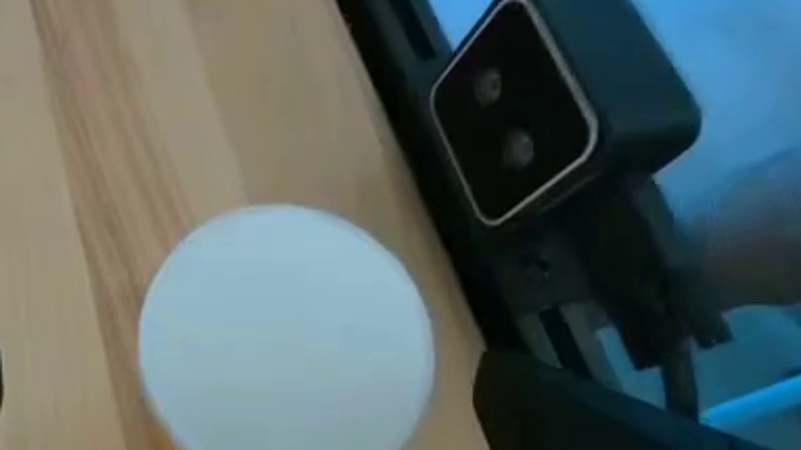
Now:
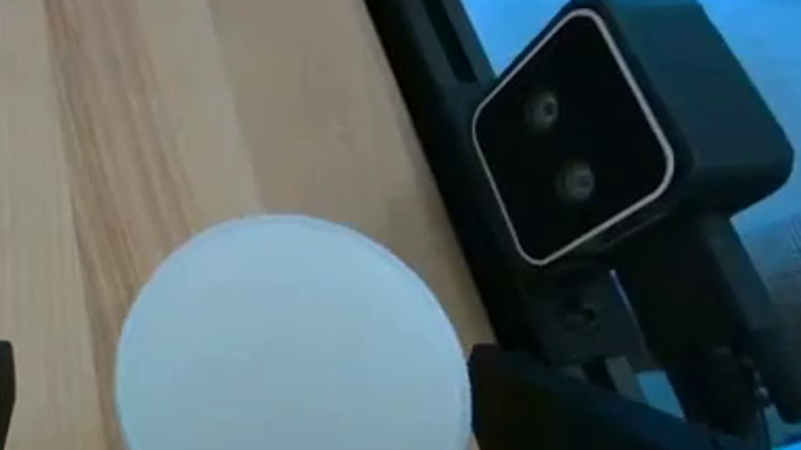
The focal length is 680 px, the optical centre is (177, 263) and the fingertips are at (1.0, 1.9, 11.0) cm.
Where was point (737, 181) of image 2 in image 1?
[651, 143]
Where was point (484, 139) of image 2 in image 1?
[441, 113]
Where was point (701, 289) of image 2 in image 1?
[631, 239]
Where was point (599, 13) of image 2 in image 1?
out of view
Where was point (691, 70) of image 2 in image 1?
[609, 44]
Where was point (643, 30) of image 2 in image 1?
[566, 11]
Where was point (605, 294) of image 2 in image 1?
[555, 247]
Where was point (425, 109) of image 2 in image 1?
[390, 88]
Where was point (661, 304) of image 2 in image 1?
[600, 254]
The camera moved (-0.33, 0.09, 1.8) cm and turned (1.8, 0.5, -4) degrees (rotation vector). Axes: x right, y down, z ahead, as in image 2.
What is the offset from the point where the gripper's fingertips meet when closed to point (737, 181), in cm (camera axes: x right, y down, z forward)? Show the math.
Match in image 1: (651, 143)
Lens distortion: small
With the camera's turn undone = (651, 143) rotated by (-1.8, -0.5, 4) degrees = (647, 198)
Disparity in x = 647 - 737 = -90 px
Pixels from centre = 647 - 177 = 470 px
Depth = (focal length * move right - pixels from centre * move ahead) / disparity = (680 * (-0.33) - 470 * 1.8) / (-90) = (-224.4 - 846) / (-90) = -1070.4 / (-90) = 11.9 cm
Right of the camera ≈ 10.0 cm
Down from the camera ≈ -1.5 cm
Offset = (right, down, depth) - fingertips = (10.0, -1.5, 11.9) - (1.0, 1.9, 11.0) = (9.0, -3.4, 0.9) cm
Would the fingertips close on that exact spot? no
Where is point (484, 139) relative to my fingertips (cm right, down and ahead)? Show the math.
Match in image 1: (441, 113)
Lens distortion: small
With the camera's turn undone = (441, 113) rotated by (-1.8, -0.5, 4) degrees = (442, 154)
Disparity in x = 442 - 484 = -42 px
Pixels from centre = 442 - 177 = 265 px
Depth = (focal length * move right - pixels from centre * move ahead) / disparity = (680 * (-0.33) - 265 * 1.8) / (-42) = (-224.4 - 477) / (-42) = -701.4 / (-42) = 16.7 cm
Right of the camera = (x - centre x) * depth / focal length = (484 - 177) * 16.7 / 680 = 7.5 cm
Down from the camera = (y - centre y) * depth / focal length = (139 - 263) * 16.7 / 680 = -3.0 cm
Offset = (right, down, depth) - fingertips = (7.5, -3.0, 16.7) - (1.0, 1.9, 11.0) = (6.5, -4.9, 5.7) cm
Would the fingertips close on that exact spot? no
